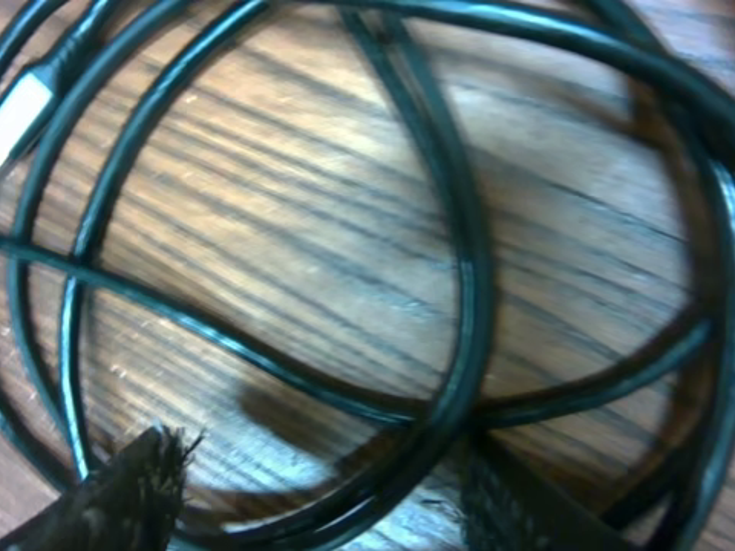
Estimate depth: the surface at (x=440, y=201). 9.6 centimetres
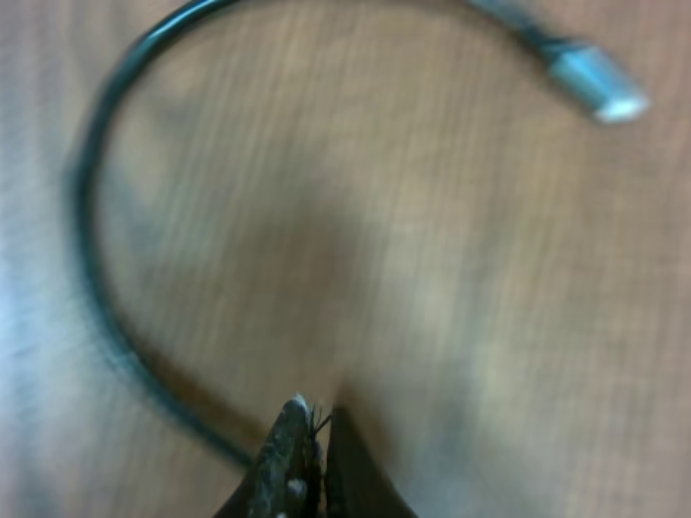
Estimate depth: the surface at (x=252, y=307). 12.0 centimetres
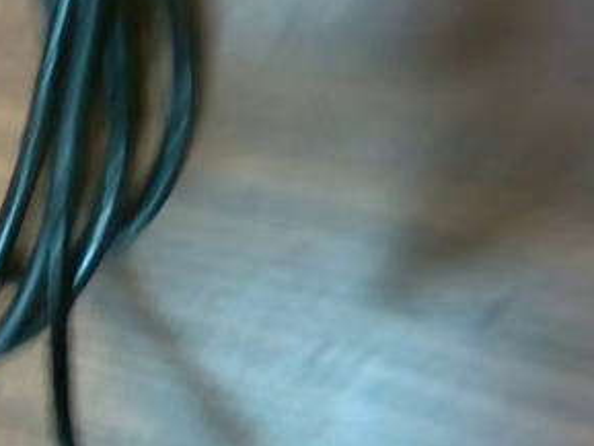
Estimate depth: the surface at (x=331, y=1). 10.1 centimetres
